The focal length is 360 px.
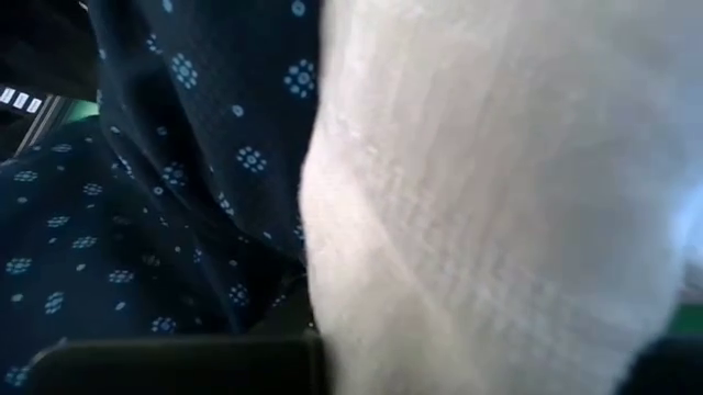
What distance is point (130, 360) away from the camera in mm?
35

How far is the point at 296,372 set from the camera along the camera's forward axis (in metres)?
0.04

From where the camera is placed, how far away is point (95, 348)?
0.03 meters

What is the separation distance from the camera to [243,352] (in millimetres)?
34

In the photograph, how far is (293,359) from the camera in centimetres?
3.5

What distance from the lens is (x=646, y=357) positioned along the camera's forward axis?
3.4 cm

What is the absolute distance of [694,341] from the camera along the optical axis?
0.113 ft

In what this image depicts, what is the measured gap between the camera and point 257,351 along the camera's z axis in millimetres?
34

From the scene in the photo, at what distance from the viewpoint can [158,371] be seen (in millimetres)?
35
